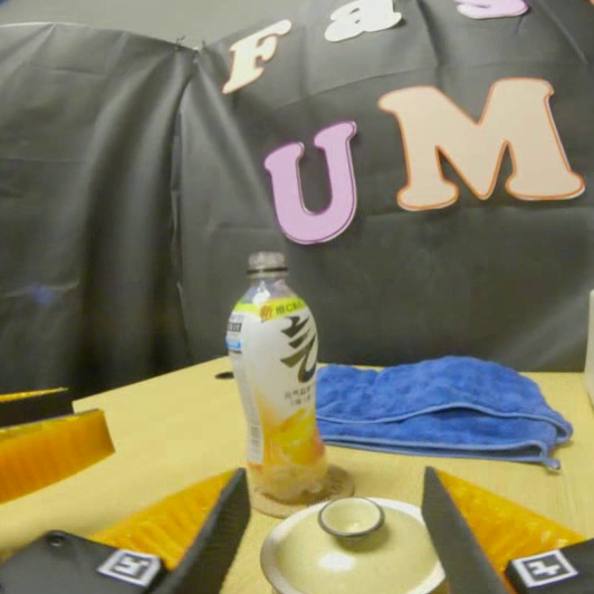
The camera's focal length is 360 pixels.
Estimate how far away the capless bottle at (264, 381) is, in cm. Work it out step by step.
Real size ≈ 5.5 cm
Endpoints: (237, 386), (316, 373)
Size in pixels = √((316 - 237)² + (386 - 373)²) = 80 px
Depth = focal length × real size / size in pixels = 360 × 5.5 / 80 = 24.8 cm
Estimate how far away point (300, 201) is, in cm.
77.4
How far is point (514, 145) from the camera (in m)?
0.510
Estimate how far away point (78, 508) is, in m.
0.221
